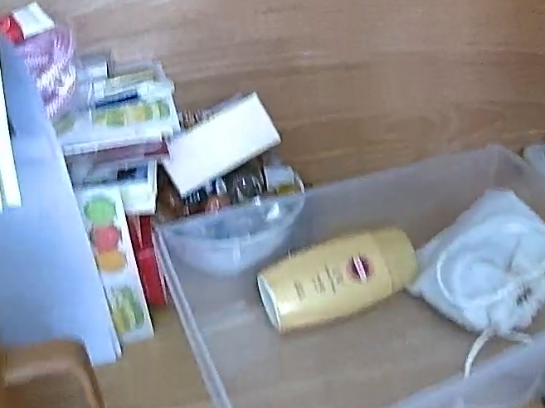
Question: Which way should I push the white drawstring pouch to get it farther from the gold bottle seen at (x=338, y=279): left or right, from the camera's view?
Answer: right

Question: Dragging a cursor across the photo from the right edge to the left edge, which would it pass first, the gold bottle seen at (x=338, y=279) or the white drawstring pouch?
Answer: the white drawstring pouch

